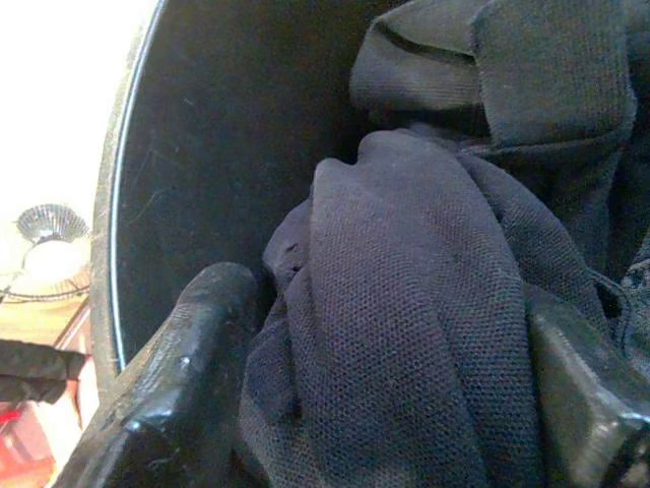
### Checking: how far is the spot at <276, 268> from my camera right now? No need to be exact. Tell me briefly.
Along the camera's viewing axis, the spot at <276, 268> is 115mm out.

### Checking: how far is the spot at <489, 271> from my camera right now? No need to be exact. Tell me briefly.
Along the camera's viewing axis, the spot at <489, 271> is 86mm out.

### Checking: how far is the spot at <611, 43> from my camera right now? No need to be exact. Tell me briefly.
Along the camera's viewing axis, the spot at <611, 43> is 115mm out.

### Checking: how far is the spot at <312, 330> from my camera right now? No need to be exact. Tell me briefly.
Along the camera's viewing axis, the spot at <312, 330> is 83mm out.

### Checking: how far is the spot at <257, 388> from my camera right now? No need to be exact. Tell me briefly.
Along the camera's viewing axis, the spot at <257, 388> is 86mm out.

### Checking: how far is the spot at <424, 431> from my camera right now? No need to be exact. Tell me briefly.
Along the camera's viewing axis, the spot at <424, 431> is 70mm out.

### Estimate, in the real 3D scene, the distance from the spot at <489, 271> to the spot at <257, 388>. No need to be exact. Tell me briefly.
The segment joining the spot at <489, 271> and the spot at <257, 388> has a length of 54mm.

